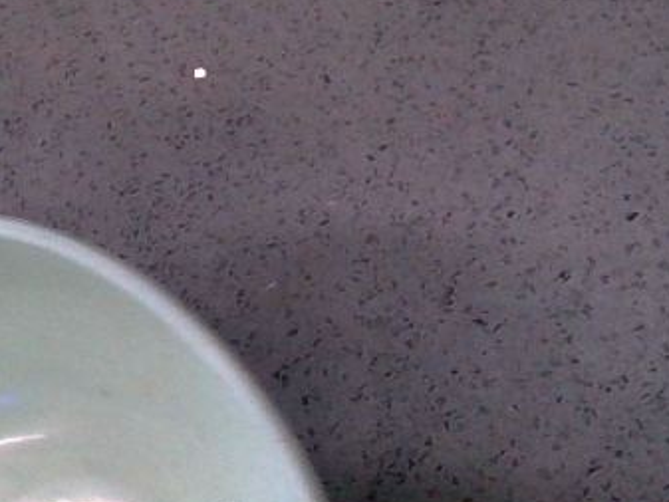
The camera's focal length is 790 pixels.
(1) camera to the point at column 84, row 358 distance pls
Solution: 0.132 m
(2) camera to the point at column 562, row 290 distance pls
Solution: 0.203 m
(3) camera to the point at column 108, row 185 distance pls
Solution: 0.223 m
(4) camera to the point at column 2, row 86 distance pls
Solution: 0.243 m
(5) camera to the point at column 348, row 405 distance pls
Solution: 0.188 m
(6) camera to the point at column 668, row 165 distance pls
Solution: 0.221 m
